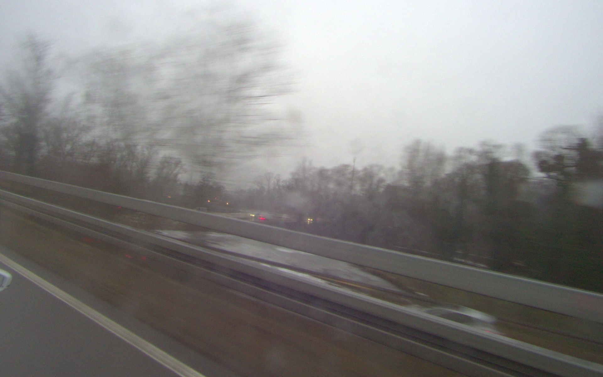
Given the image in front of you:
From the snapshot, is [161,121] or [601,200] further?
[601,200]

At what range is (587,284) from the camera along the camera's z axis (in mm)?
31164

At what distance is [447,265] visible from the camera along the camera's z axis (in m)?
51.0

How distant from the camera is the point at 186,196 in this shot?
10621 mm

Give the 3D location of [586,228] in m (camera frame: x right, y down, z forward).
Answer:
(31.43, 3.42, 34.35)

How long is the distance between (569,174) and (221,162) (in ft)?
137

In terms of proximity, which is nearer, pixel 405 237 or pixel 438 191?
pixel 438 191

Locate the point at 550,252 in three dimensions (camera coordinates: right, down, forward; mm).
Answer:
(28948, 6246, 36255)

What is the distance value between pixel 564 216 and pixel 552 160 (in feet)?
22.2

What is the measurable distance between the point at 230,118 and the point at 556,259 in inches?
1611

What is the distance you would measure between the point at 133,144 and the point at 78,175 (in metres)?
5.61

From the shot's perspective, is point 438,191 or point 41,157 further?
point 438,191

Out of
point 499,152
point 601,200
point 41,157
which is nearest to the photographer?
point 41,157

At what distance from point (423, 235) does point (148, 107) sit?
49437 mm

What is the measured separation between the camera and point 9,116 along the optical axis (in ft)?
55.6

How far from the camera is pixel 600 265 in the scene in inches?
1216

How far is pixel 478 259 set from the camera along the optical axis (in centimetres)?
4566

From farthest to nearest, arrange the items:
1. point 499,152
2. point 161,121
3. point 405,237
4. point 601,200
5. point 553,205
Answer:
point 405,237
point 499,152
point 553,205
point 601,200
point 161,121

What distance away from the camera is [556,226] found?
1411 inches

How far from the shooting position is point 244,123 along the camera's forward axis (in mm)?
11068

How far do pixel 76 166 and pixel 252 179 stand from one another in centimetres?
1080

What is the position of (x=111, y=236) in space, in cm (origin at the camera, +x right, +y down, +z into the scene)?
(-287, 56, 465)

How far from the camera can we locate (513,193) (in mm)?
44565
